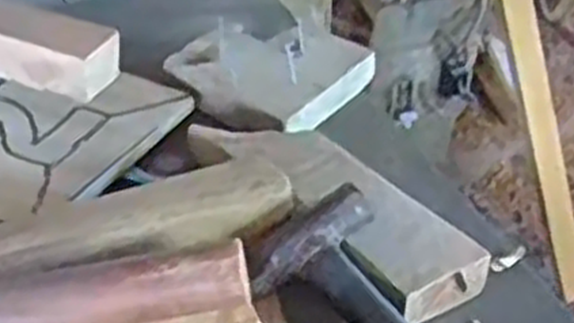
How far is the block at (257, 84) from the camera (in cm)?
64.1
